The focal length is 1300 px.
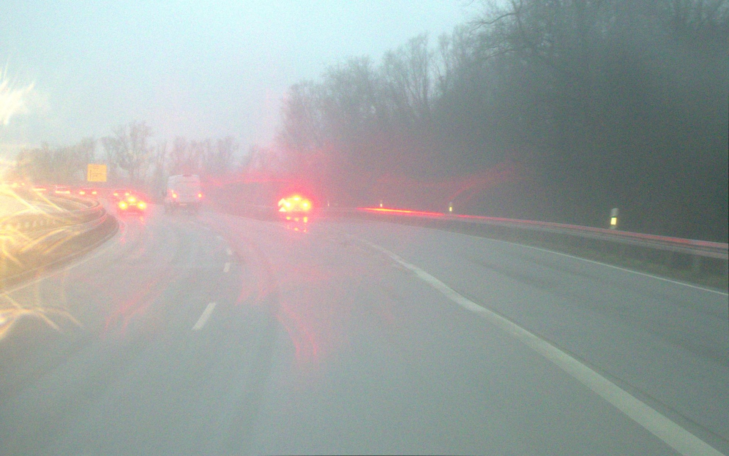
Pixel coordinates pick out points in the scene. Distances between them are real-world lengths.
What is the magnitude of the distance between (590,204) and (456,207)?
27.2 metres

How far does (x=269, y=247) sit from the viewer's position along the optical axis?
73.9 metres

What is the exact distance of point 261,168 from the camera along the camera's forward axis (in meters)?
73.9

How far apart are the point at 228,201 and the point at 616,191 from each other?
42525 millimetres

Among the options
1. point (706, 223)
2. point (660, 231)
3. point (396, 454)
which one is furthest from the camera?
point (706, 223)

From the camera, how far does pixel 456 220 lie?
2418 inches

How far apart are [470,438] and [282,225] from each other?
6578cm

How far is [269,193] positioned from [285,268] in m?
4.31

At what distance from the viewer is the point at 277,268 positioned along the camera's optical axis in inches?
2908

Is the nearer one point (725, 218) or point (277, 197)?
point (725, 218)

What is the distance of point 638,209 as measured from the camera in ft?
110

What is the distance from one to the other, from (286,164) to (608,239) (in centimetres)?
4173

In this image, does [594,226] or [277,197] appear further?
[277,197]

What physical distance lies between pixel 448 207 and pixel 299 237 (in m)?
15.1

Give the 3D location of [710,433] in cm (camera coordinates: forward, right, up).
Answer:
(854, 229, -137)

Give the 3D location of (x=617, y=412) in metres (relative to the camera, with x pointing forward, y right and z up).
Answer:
(9.60, 1.89, -1.38)

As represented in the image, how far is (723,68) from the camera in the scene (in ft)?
112

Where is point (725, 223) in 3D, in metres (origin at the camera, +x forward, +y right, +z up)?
(34.57, 9.65, 0.00)

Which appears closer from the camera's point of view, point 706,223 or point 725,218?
point 725,218

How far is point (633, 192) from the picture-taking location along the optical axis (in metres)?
33.7

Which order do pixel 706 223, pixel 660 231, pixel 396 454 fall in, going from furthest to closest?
pixel 706 223 > pixel 660 231 > pixel 396 454

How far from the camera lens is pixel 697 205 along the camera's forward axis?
123 ft

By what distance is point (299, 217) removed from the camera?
243 feet
